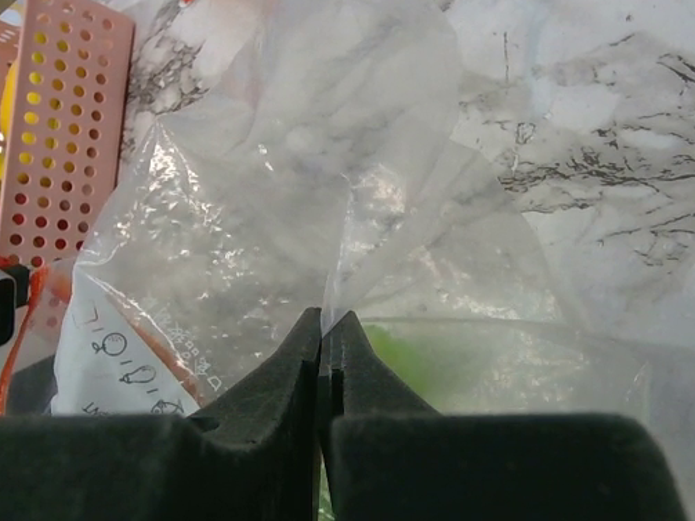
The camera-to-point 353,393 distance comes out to 8.7 centimetres.
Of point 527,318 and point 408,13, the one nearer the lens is point 527,318.
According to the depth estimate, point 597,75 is 19.1 centimetres from the camera.
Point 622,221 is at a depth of 18.2 centimetres.
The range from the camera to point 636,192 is 17.9 centimetres.
